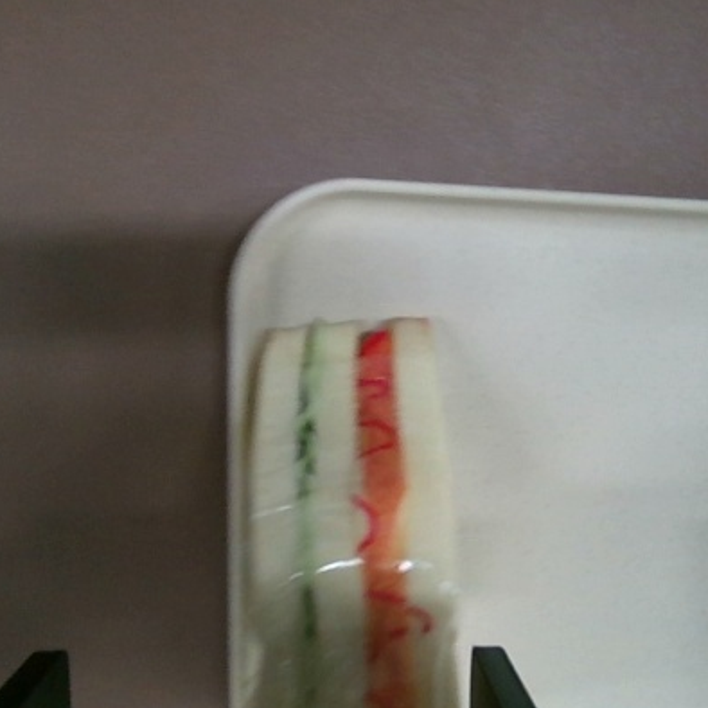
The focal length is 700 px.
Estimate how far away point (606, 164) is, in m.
0.204
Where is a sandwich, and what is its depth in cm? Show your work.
Pixel: (349, 554)
Endpoints: (246, 564), (454, 560)
Span in the image = √((454 − 246)² + (564 − 560)²) = 208 px
True span ≈ 5.0 cm
Distance from the camera = focal length × true span ÷ span in the image = 700 × 5.0 ÷ 208 = 16.8 cm
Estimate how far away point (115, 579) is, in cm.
22.6
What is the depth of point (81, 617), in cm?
22.8
